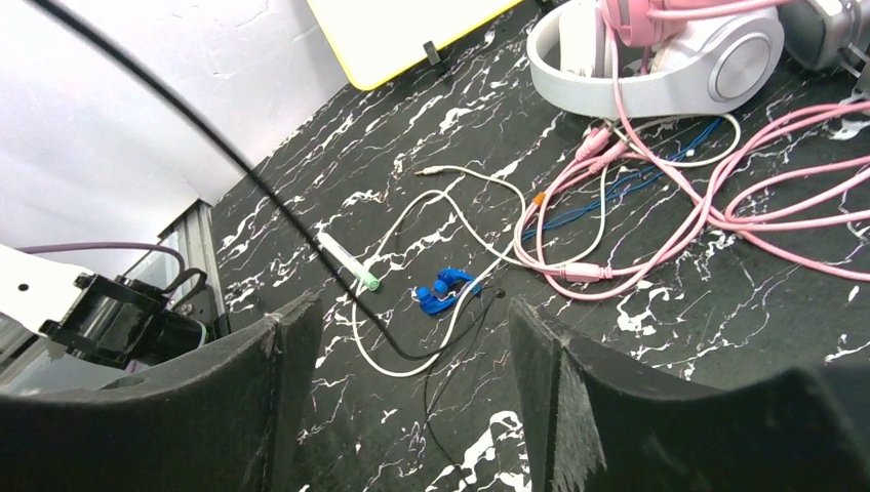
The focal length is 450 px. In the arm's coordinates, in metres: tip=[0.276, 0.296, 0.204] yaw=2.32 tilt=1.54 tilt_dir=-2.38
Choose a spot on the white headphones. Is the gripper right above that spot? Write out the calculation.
White headphones: at (714, 62)
Going straight down, the gripper lands at: (568, 438)
Offset right in the image ≈ 0.163 m
Offset up in the image ≈ 0.208 m
Image right, in the arm's axes = (cos(yaw), sin(yaw)) = (cos(2.32), sin(2.32)) = (-0.681, 0.732)
Image up, in the arm's axes = (-sin(yaw), cos(yaw)) = (-0.732, -0.681)
Move = offset right × image right + offset up × image up = 0.163 × (-0.681, 0.732) + 0.208 × (-0.732, -0.681) = (-0.263, -0.022) m
New position = tip + move = (0.276, 0.296) + (-0.263, -0.022) = (0.013, 0.274) m
Length of the move = √((-0.263)² + (-0.022)²) = 0.264 m
Lined up (within 0.02 m)? 0.264 ≥ 0.02, so no
